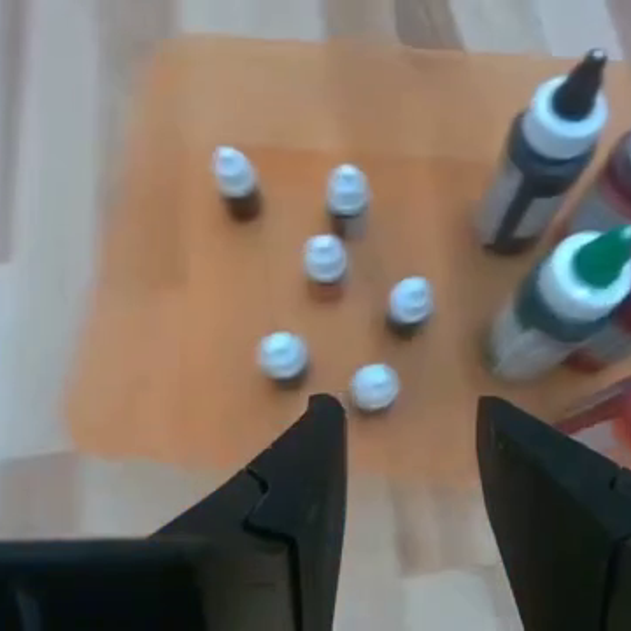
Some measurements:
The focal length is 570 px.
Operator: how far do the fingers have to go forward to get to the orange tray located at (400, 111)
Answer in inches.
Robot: roughly 9.3 in
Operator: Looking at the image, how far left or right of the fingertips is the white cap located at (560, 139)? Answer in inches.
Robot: right: 2.5 in
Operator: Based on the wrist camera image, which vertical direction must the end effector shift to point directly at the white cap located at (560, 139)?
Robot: up
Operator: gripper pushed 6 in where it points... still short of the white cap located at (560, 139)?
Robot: nope
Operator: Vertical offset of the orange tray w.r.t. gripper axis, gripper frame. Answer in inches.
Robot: up: 2.1 in
